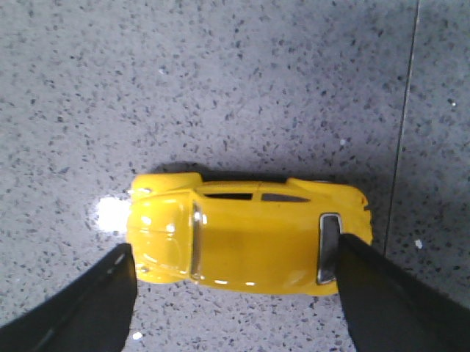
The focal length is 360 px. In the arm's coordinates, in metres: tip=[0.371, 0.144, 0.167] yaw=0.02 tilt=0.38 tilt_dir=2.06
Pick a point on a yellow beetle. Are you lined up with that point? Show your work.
Yellow beetle: at (248, 236)
Where the gripper would land: (249, 253)
Offset right in the picture ≈ 0.000 m
Offset up in the picture ≈ 0.006 m
Picture right, in the arm's axes = (cos(yaw), sin(yaw)) = (cos(0.02), sin(0.02)) = (1.000, 0.020)
Picture up, in the arm's axes = (-sin(yaw), cos(yaw)) = (-0.020, 1.000)
Move = offset right · picture right + offset up · picture up = 0.000 · (1.000, 0.020) + 0.006 · (-0.020, 1.000) = (0.000, 0.006) m
Goal = tip + move = (0.371, 0.144) + (0.000, 0.006) = (0.371, 0.150) m
Distance to move = √(0.000² + 0.006²) = 0.006 m
Lined up (within 0.02 m)? 0.006 < 0.02, so yes
